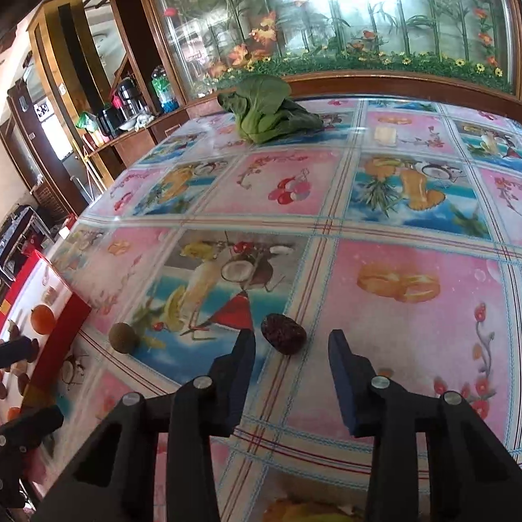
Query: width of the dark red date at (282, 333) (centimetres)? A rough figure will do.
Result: 2
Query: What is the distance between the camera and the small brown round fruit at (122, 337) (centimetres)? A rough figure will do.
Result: 14
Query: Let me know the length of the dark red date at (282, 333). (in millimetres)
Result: 26
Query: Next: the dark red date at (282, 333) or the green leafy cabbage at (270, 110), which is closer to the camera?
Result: dark red date
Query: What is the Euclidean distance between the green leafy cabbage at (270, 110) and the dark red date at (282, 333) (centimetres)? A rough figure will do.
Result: 29
